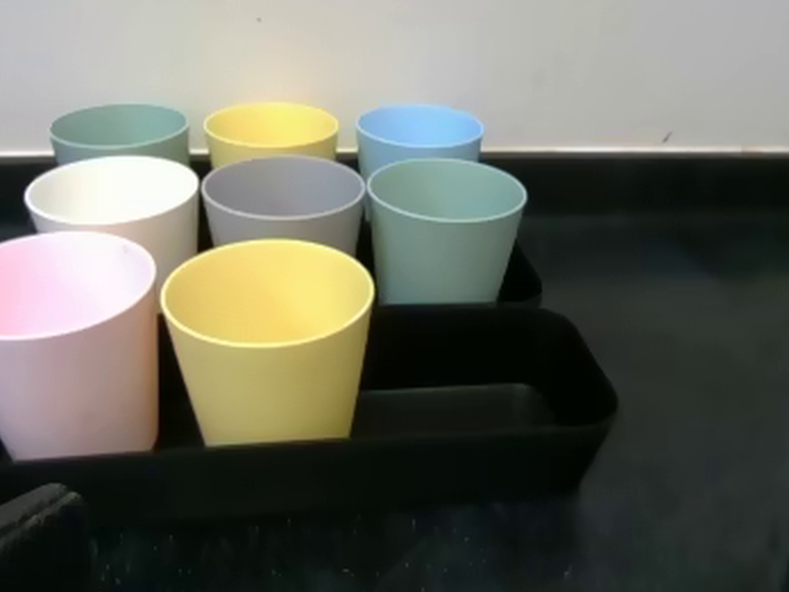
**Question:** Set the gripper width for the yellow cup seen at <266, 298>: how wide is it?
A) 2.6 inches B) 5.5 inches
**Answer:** A

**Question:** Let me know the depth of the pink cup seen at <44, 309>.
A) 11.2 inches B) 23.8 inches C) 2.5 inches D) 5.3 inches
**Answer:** A

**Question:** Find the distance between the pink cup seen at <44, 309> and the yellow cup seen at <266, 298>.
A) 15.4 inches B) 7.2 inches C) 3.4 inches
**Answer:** C

